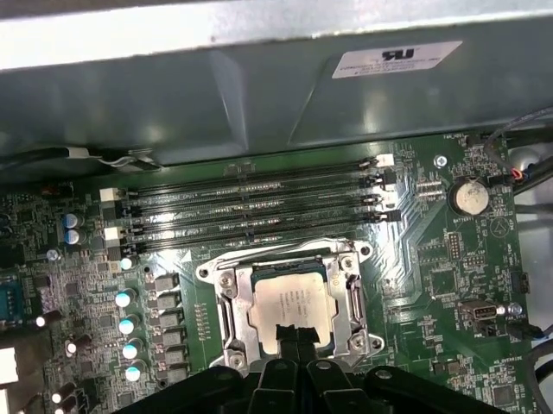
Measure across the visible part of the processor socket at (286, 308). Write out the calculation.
Physical size ≈ 8.4 cm
Opposite edges: (219, 318), (363, 298)
Size in pixels = sqrt((363 - 219)^2 + (318 - 298)^2) = 145 px
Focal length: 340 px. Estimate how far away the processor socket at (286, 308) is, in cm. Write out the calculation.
Distance from the camera = focal length * physical size / size in pixels = 340 * 8.4 / 145 = 19.7 cm
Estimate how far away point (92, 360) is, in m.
0.195
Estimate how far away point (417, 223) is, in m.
0.205
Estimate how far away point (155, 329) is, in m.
0.196
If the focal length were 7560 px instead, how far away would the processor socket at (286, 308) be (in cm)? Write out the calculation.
Distance from the camera = focal length * physical size / size in pixels = 7560 * 8.4 / 145 = 438.0 cm
